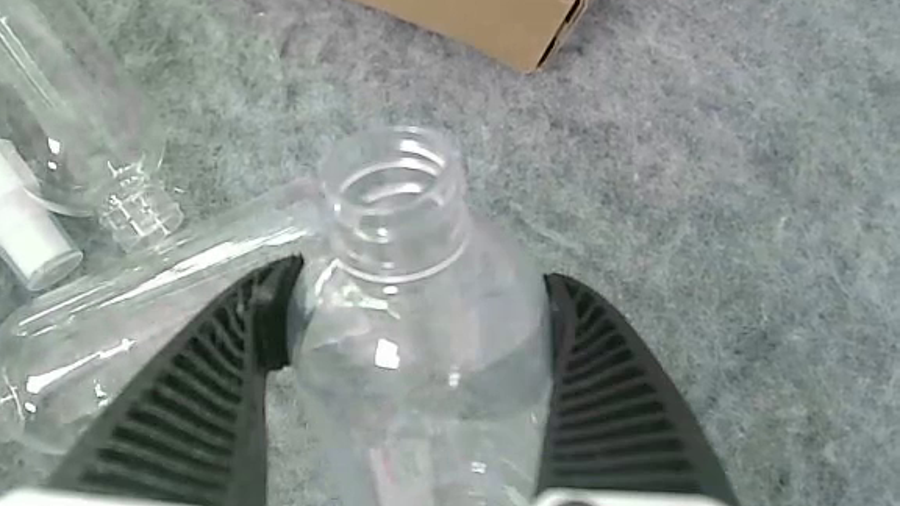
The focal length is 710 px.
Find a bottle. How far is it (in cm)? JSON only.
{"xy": [419, 330], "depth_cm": 11.4}
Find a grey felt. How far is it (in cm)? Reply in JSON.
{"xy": [700, 161], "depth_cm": 22.3}
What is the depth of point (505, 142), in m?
0.225
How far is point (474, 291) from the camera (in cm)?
11.6
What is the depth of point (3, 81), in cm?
22.4
